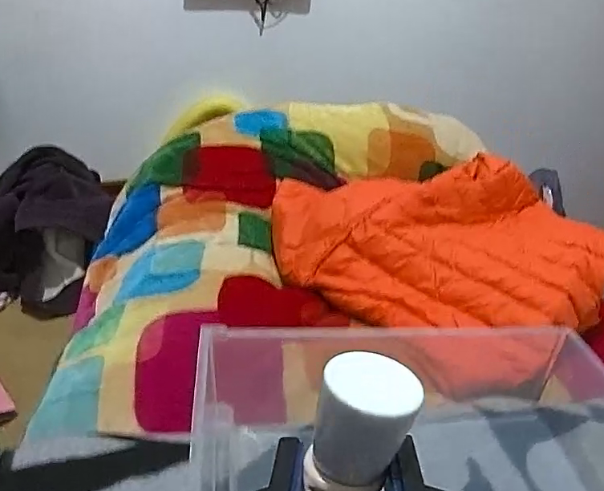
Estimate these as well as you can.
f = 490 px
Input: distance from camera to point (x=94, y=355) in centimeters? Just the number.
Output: 51.1
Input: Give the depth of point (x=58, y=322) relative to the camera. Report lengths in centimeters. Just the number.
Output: 82.6
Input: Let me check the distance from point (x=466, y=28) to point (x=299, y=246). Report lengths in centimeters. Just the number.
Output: 137.0
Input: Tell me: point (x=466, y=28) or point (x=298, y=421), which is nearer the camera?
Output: point (x=298, y=421)
